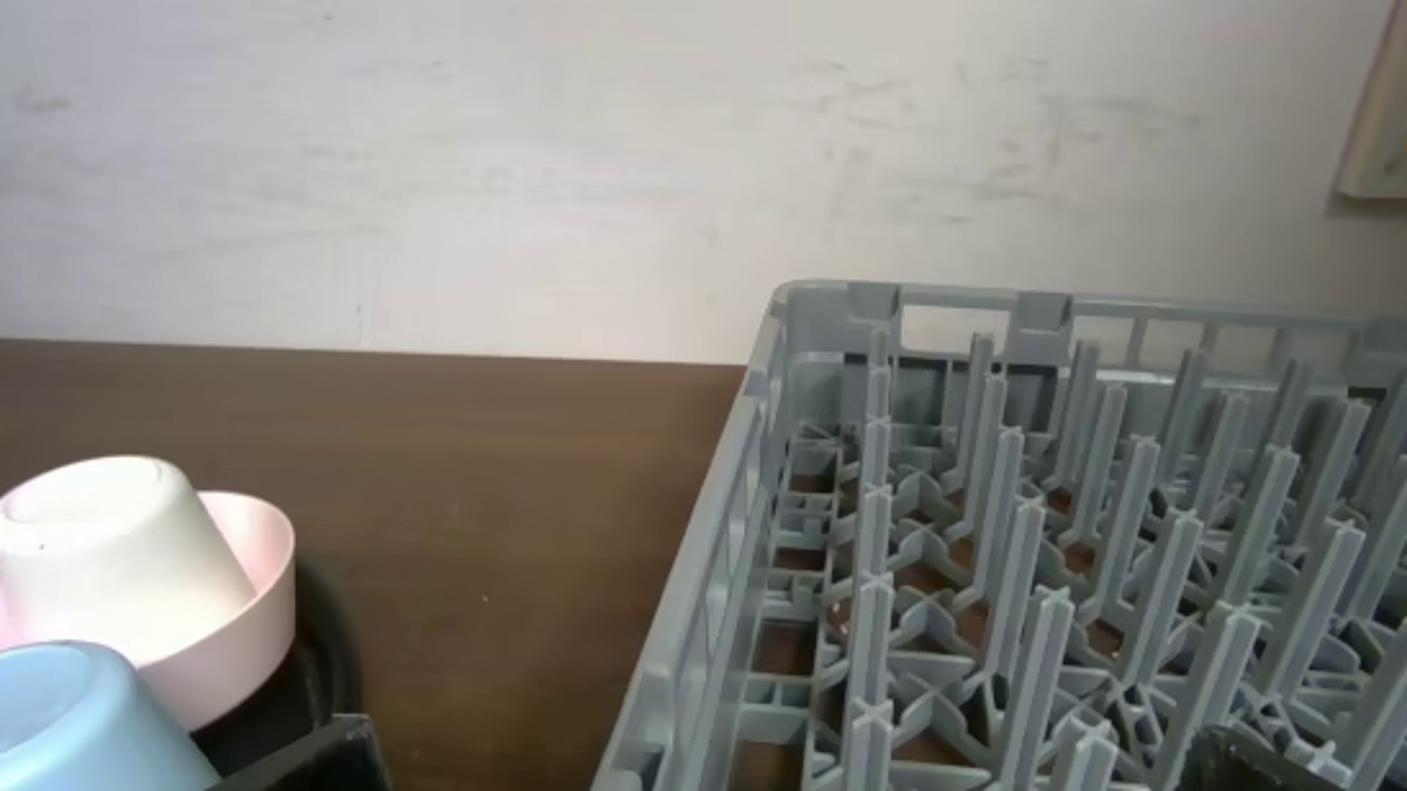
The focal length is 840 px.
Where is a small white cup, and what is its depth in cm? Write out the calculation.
Position in the image: (111, 556)
Opposite edges: (64, 469), (157, 655)
Size in the image = sqrt((157 - 64)**2 + (655 - 469)**2) = 208 px
Actual size ~ 7.5 cm
Distance from the camera = focal length * actual size / size in the image = 840 * 7.5 / 208 = 30.3 cm
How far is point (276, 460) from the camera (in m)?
0.491
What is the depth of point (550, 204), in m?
0.574
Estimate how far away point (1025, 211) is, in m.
0.560
